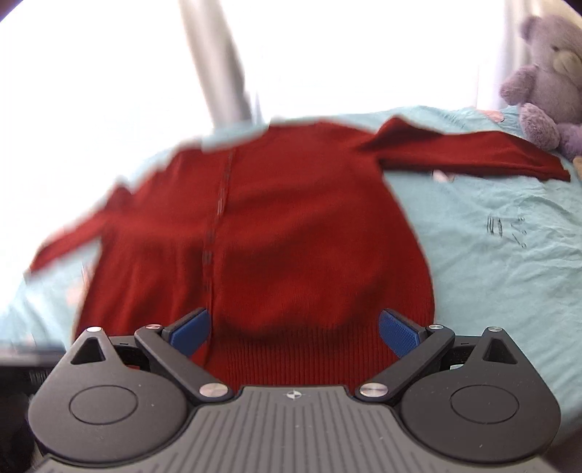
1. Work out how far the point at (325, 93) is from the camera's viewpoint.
Looks like 0.61 metres.
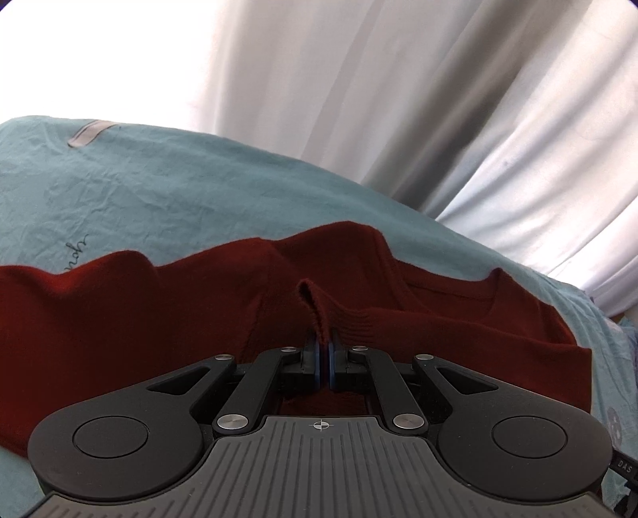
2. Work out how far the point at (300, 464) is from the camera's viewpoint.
Looks like 0.05 metres.
